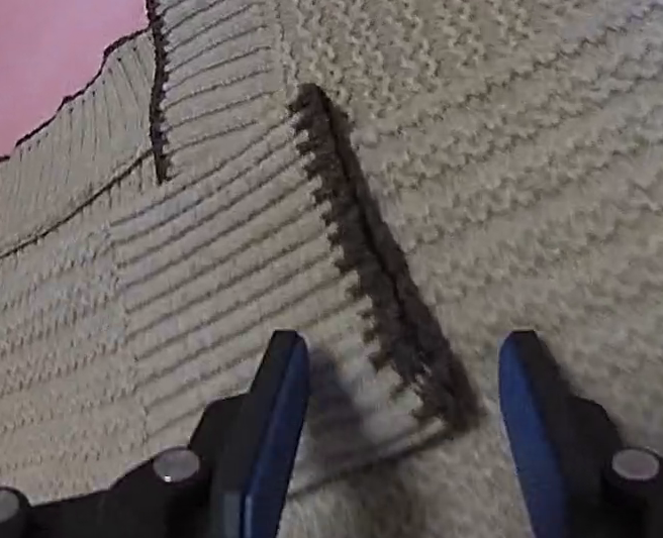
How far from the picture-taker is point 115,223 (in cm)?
19.2

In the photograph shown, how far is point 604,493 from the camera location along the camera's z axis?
73mm

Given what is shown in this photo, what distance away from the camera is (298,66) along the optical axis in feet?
0.555

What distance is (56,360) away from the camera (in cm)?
19.3

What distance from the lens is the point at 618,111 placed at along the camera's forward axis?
4.56 inches

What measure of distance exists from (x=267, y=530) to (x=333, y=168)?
3.59 inches

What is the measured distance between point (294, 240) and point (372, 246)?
0.019 metres

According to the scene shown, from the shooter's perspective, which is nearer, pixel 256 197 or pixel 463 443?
pixel 463 443

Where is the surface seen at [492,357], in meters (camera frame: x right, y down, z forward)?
(0.032, 0.018, 0.121)

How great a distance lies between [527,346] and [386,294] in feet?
0.119

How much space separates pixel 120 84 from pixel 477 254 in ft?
0.524

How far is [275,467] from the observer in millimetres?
94

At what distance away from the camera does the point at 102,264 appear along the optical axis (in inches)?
7.51

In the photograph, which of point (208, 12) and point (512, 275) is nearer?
point (512, 275)

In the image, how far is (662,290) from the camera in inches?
4.15

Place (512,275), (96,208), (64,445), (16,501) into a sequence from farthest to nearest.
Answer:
(96,208) → (64,445) → (512,275) → (16,501)

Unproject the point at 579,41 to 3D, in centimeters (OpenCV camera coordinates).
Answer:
(5.5, -5.0, 12.4)

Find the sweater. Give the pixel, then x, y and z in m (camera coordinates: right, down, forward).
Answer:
(654,158), at (0.065, -0.021, 0.111)
